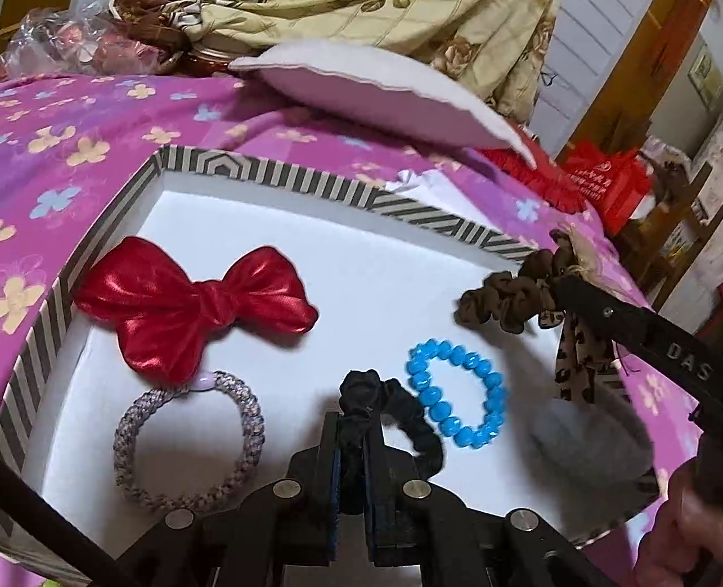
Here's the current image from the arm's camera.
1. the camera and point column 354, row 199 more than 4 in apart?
yes
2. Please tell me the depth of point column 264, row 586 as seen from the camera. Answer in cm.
4.2 cm
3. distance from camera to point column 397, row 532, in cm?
6.2 cm
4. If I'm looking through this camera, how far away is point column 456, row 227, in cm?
25.5 cm
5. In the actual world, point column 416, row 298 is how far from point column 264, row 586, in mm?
188 mm
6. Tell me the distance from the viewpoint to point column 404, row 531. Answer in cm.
6.3 cm
